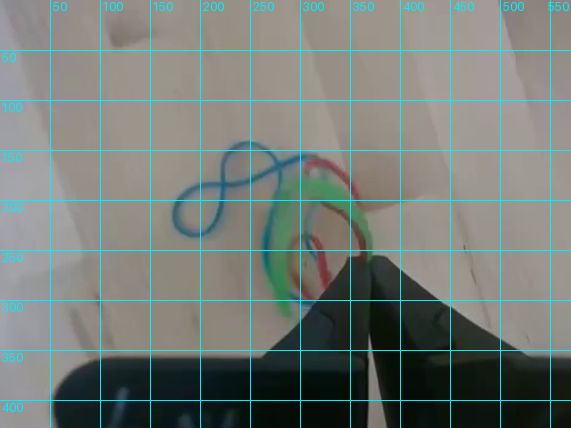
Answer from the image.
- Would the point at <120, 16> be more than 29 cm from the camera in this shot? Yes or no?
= no
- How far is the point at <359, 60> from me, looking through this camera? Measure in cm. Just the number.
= 19.3
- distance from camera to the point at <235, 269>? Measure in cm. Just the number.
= 20.5
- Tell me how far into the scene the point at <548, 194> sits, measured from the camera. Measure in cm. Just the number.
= 18.6
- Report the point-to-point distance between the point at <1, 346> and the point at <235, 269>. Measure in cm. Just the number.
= 13.2
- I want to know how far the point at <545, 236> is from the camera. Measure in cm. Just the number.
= 18.7
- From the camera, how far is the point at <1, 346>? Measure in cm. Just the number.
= 22.1
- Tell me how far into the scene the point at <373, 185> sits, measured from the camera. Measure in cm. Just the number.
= 19.5
